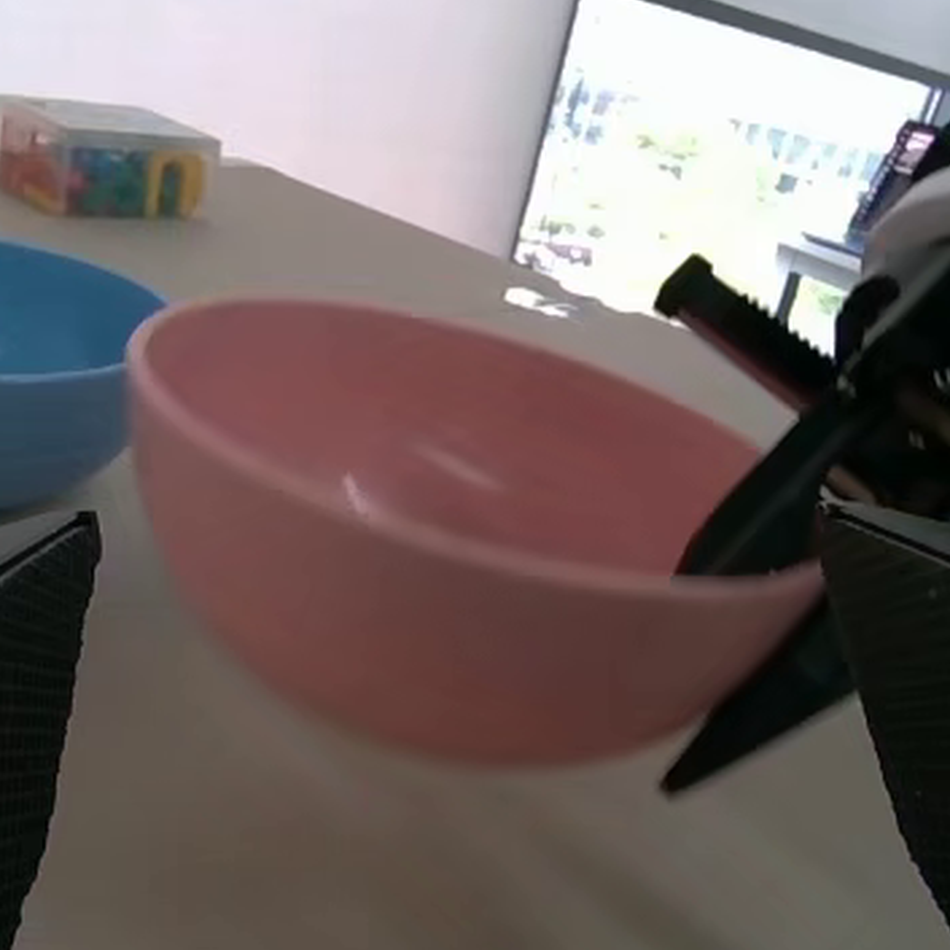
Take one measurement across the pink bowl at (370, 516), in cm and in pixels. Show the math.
Physical size ~ 10.6 cm
Edge pixels: (134, 446), (779, 639)
Size in pixels = sqrt((779 - 134)**2 + (639 - 446)**2) = 673 px
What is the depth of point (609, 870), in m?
0.22
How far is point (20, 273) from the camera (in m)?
0.36
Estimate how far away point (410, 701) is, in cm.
15.6
